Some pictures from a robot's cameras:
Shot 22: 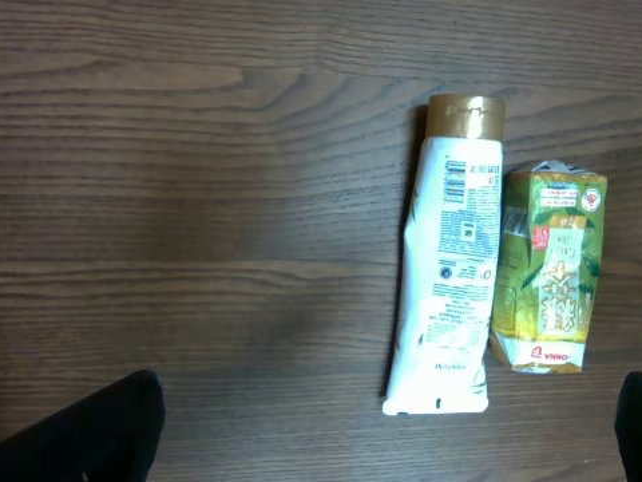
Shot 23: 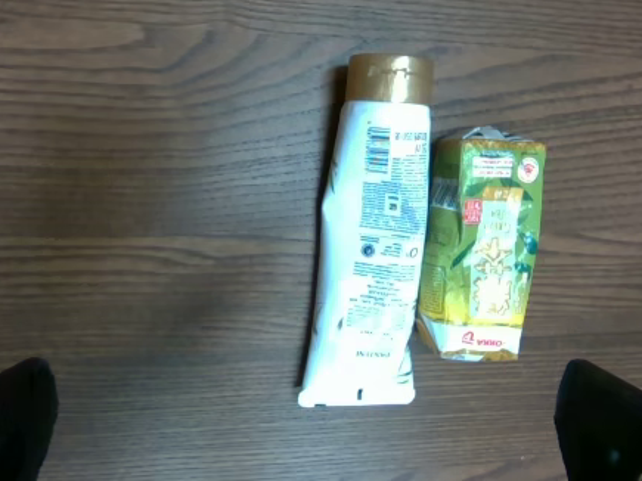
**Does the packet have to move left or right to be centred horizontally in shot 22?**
left

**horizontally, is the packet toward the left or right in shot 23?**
right

